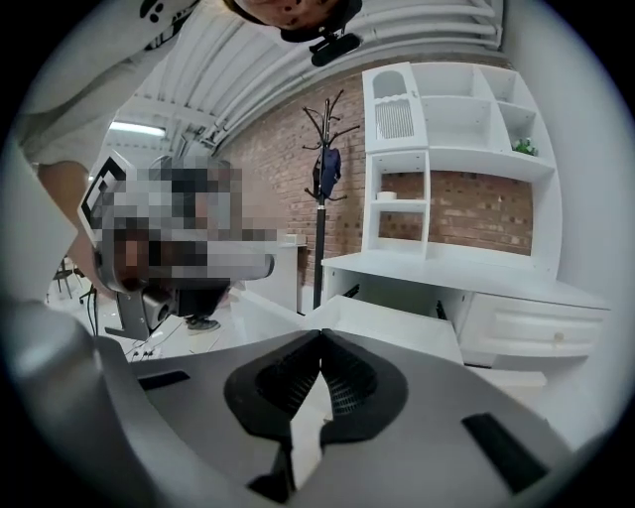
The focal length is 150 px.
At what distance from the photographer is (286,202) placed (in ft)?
4.957

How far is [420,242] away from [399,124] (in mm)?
655

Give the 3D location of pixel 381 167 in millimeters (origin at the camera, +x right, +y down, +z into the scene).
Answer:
(382, -522, 787)

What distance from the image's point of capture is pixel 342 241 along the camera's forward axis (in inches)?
46.58

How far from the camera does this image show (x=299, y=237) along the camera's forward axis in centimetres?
131.7

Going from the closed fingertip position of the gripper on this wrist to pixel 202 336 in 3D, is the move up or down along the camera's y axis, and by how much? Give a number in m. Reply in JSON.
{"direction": "down", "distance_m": 0.596}

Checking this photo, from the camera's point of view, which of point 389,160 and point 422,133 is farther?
point 389,160

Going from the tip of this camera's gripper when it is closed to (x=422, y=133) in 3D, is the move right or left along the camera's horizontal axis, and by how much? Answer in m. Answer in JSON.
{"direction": "right", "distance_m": 0.494}

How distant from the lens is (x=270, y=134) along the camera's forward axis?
160.1 centimetres

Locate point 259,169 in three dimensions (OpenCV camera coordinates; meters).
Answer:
(-0.768, -1.122, 1.753)

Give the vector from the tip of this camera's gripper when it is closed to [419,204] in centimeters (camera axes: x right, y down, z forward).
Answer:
(48.2, -28.4, 50.0)

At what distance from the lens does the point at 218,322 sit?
1150 millimetres

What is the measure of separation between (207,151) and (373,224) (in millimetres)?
3922

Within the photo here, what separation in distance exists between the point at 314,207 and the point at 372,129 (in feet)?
2.597

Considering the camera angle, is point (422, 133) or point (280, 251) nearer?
point (422, 133)

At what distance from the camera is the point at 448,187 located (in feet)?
2.313

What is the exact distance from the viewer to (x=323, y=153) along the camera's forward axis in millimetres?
796

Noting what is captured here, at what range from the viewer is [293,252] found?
51.36 inches

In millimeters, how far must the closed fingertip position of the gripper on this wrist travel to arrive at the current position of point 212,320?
1492

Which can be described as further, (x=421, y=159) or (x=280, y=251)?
(x=280, y=251)

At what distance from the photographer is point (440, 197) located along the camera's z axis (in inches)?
29.45

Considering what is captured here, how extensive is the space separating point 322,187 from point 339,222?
1.358 feet

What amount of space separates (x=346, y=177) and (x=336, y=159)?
1.172 feet

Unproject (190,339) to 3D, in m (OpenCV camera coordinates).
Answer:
(-0.975, 0.655, 0.844)

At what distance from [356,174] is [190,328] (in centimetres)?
180.1

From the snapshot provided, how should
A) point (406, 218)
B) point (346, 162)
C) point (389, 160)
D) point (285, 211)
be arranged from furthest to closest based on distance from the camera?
point (285, 211) → point (346, 162) → point (406, 218) → point (389, 160)

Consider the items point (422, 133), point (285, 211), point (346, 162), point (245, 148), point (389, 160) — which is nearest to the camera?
point (422, 133)
